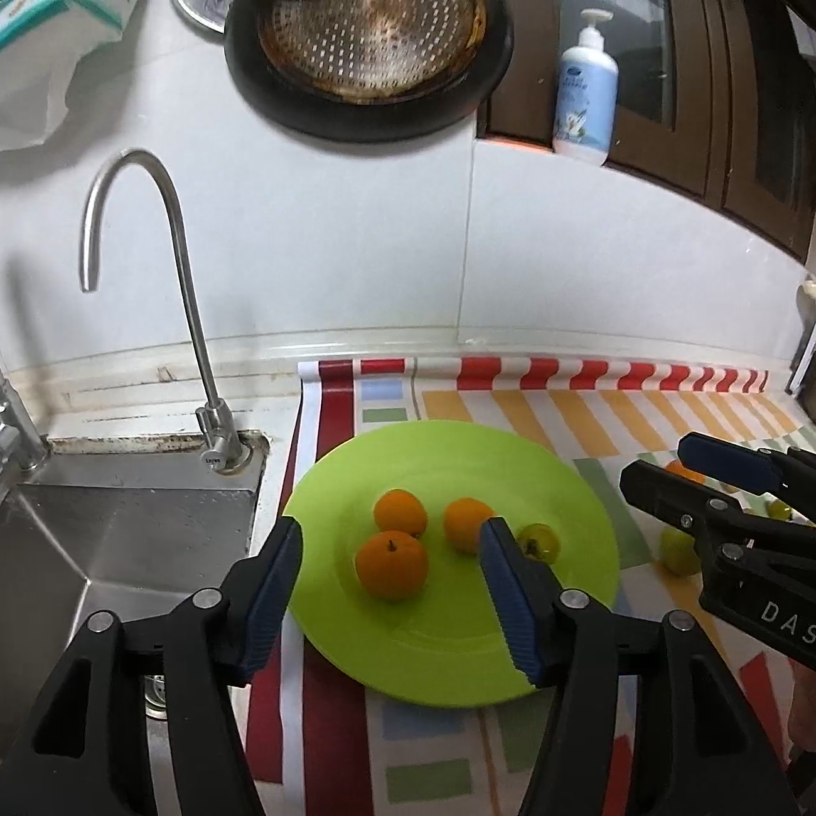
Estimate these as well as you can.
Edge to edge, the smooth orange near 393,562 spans 4.0 centimeters.
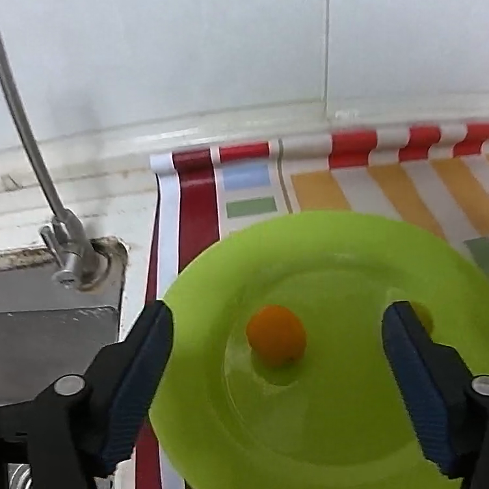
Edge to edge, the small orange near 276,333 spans 3.1 centimeters.
